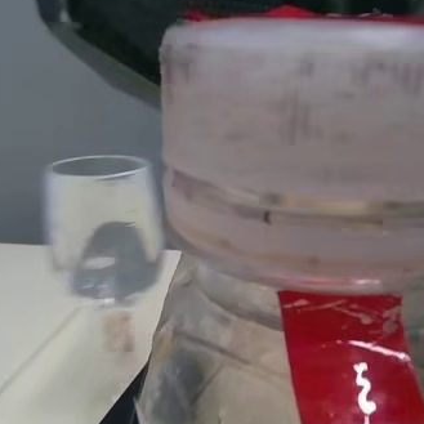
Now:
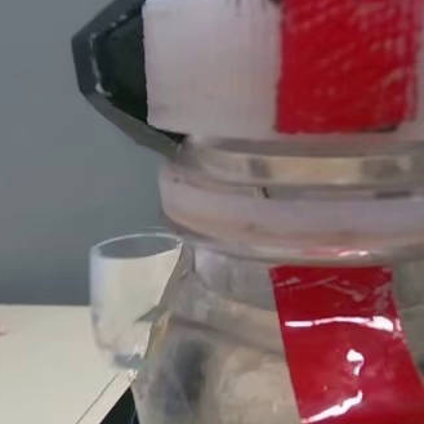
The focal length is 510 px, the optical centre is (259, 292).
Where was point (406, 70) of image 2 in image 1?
moved
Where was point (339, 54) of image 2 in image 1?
moved
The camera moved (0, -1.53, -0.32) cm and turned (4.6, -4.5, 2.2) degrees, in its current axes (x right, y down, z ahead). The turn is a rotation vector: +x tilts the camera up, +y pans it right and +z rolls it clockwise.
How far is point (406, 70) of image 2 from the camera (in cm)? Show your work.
In image 1: it moved, so can't triangulate
Depth ~ 5.7 cm
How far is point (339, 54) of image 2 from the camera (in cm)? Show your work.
In image 1: it moved, so can't triangulate
Depth ~ 5.6 cm
